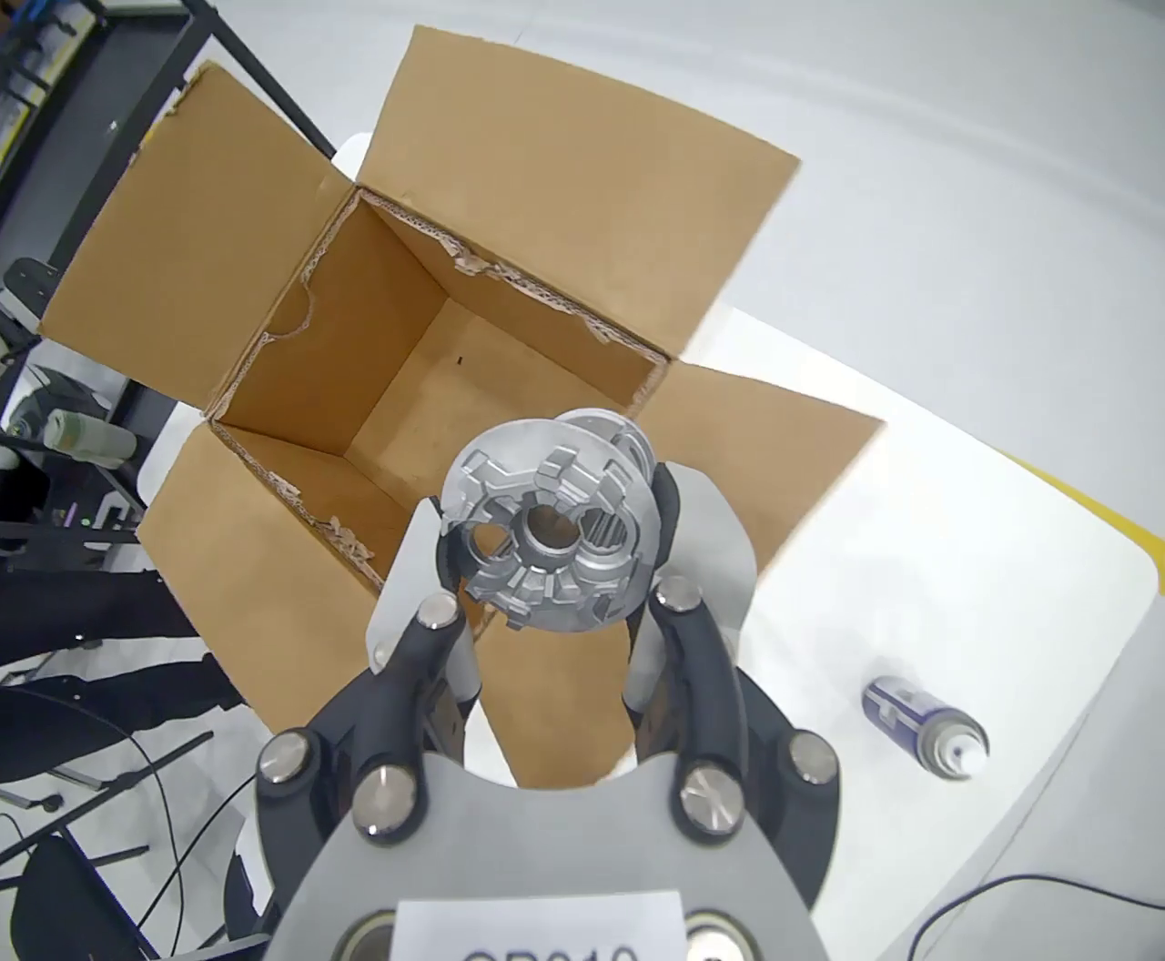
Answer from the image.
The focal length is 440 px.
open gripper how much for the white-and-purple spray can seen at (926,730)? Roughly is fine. 4 centimeters.
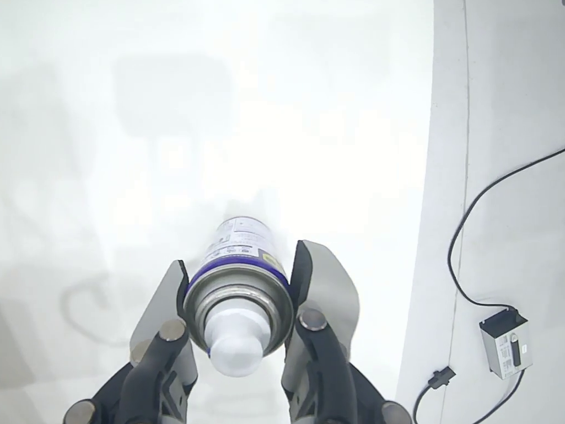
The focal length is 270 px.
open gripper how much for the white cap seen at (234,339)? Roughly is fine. 2 centimeters.
